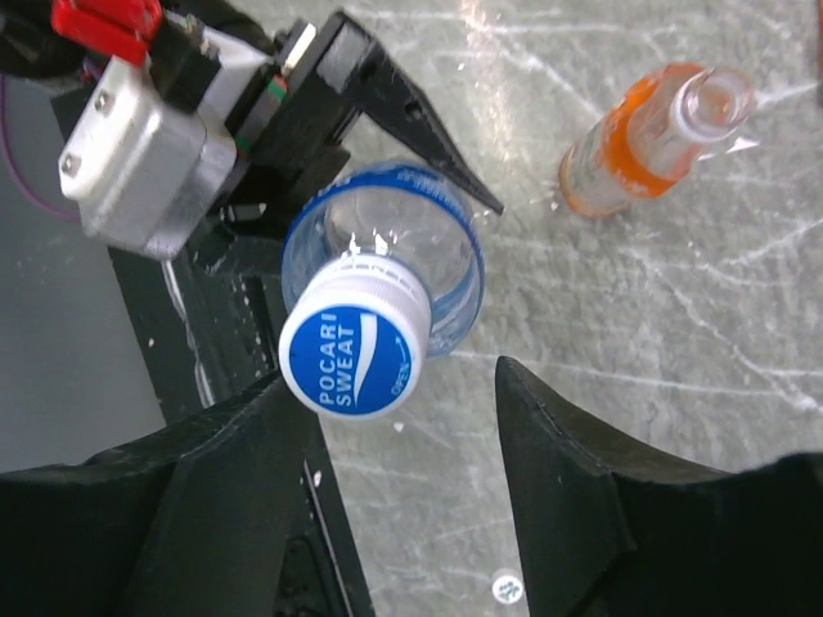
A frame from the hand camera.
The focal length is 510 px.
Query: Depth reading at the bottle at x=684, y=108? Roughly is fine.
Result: Depth: 22 cm.
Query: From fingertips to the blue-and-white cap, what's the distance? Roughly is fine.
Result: roughly 5 cm
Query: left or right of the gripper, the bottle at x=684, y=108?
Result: Right, judging by the image.
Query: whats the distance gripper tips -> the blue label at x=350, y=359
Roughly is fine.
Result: It measures 5 cm.
